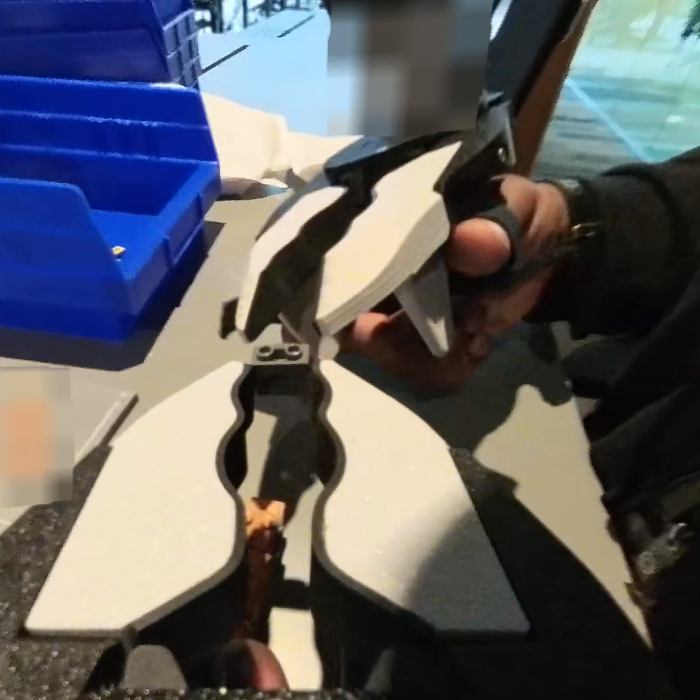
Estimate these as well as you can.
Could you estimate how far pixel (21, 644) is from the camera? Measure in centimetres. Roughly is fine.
5 centimetres

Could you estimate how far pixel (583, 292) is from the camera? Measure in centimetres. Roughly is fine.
30 centimetres

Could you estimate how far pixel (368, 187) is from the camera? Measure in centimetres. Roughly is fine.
22 centimetres

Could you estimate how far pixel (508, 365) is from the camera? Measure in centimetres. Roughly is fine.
33 centimetres

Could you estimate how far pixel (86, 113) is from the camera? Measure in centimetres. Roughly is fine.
40 centimetres

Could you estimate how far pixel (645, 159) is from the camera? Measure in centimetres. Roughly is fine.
359 centimetres

